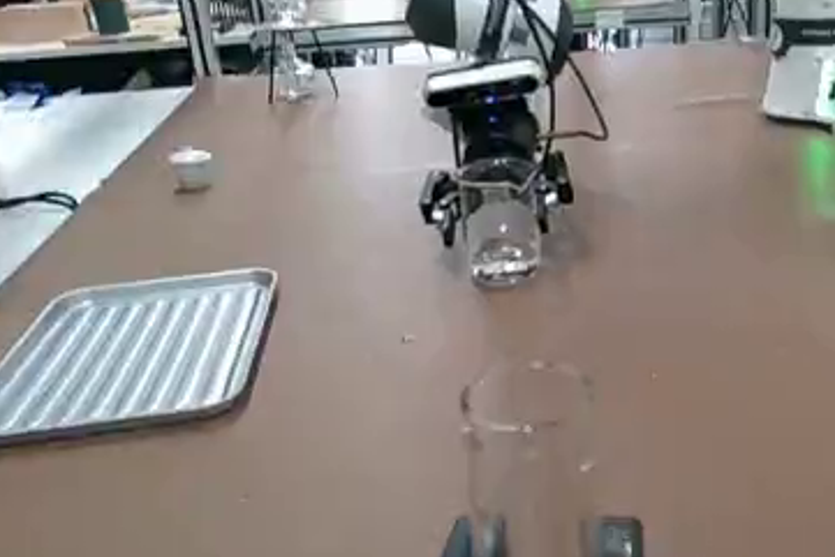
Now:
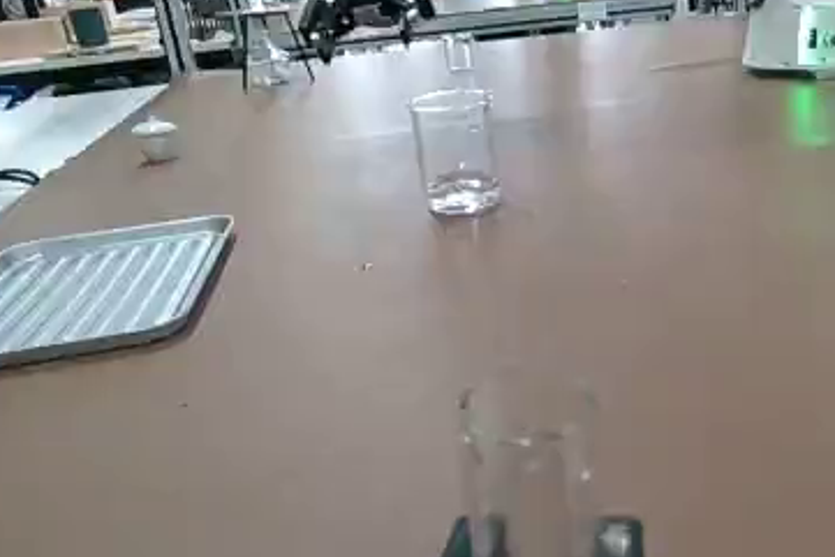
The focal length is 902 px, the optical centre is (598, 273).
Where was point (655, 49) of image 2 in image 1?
[676, 81]
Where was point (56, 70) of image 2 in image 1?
[77, 57]
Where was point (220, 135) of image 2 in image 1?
[251, 159]
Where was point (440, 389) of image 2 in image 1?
hidden
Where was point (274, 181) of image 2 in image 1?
[309, 223]
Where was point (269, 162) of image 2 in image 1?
[302, 199]
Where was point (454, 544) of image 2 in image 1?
on the gripper
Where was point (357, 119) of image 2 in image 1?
[385, 149]
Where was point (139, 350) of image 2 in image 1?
[198, 423]
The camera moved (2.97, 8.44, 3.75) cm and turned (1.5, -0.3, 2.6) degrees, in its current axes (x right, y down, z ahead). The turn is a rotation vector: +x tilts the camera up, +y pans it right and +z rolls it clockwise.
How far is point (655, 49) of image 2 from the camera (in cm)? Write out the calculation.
Match in image 1: (676, 81)
Lens distortion: small
With the camera's turn undone = (676, 81) rotated by (-1.5, 0.3, -2.6) degrees = (672, 102)
Parallax in y = 102 - 49 = 53 px
Pixels from centre = 102 - 273 = -171 px
Depth = (focal length × move down - pixels from centre × move ahead) / parallax = (902 × 8.44 - (-171) × 3.75) / 53 = (7612.88 - (-641.25)) / 53 = 8254.13 / 53 = 155.7 cm
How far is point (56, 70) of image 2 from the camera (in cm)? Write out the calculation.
Match in image 1: (77, 57)
Lens distortion: small
With the camera's turn undone = (77, 57) rotated by (-1.5, 0.3, -2.6) degrees = (78, 106)
Parallax in y = 106 - 70 = 36 px
Pixels from centre = 106 - 273 = -167 px
Depth = (focal length × move down - pixels from centre × move ahead) / parallax = (902 × 8.44 - (-167) × 3.75) / 36 = (7612.88 - (-626.25)) / 36 = 8239.13 / 36 = 228.9 cm
